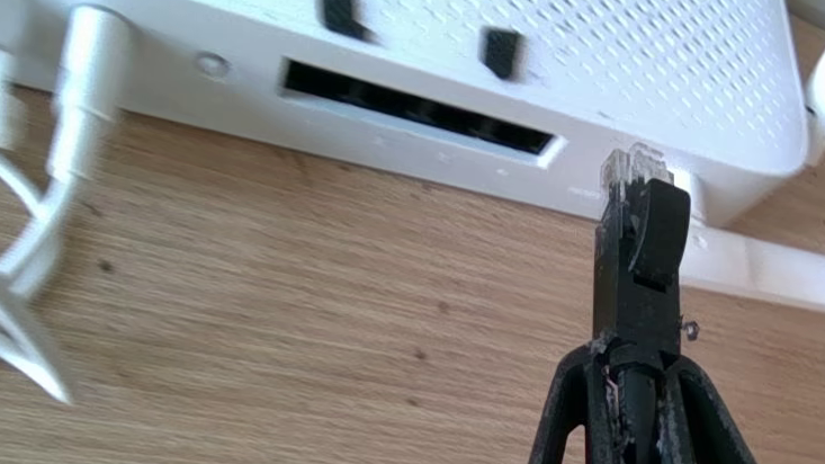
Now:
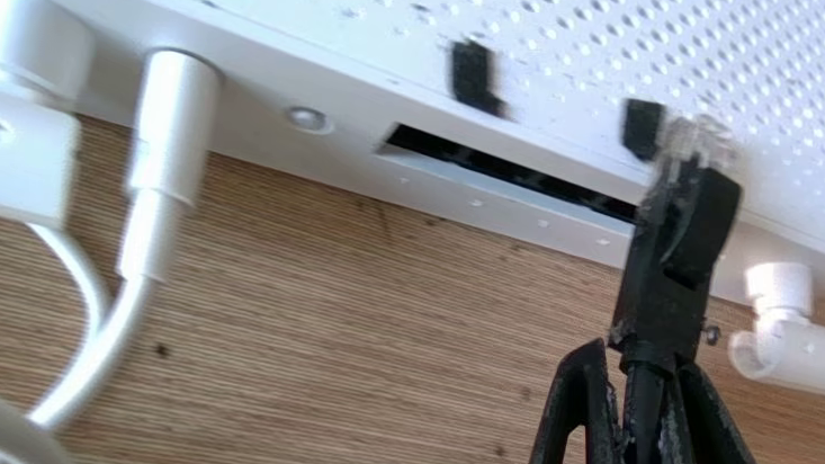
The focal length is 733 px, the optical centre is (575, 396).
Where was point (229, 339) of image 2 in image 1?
[165, 259]
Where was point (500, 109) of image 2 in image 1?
[366, 35]
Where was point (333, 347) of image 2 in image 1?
[259, 266]
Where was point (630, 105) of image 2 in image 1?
[489, 32]
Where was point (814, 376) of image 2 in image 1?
[715, 273]
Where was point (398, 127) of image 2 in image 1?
[289, 64]
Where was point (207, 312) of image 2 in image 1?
[146, 238]
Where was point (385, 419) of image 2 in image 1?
[308, 324]
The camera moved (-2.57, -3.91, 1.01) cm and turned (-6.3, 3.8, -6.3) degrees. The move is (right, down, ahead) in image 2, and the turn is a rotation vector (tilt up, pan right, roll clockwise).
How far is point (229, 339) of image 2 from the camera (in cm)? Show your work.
In image 1: (165, 259)
Lens distortion: small
Corrected for the turn = (165, 259) rotated by (6.3, -3.8, 6.3) degrees = (108, 115)
Disparity in y = 115 - 339 = -224 px
Pixels from centre = 115 - 396 = -281 px
Depth = (focal length * move down - pixels from centre * move ahead) / disparity = (733 * (-3.91) - (-281) * 1.01) / (-224) = (-2866.03 - (-283.81)) / (-224) = -2582.22 / (-224) = 11.5 cm
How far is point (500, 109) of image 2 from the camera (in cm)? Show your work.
In image 1: (366, 35)
Lens distortion: small
Corrected for the turn = (366, 35) rotated by (6.3, -3.8, 6.3) degrees = (346, -106)
Disparity in y = -106 - 109 = -215 px
Pixels from centre = -106 - 396 = -502 px
Depth = (focal length * move down - pixels from centre * move ahead) / disparity = (733 * (-3.91) - (-502) * 1.01) / (-215) = (-2866.03 - (-507.02)) / (-215) = -2359.01 / (-215) = 11.0 cm
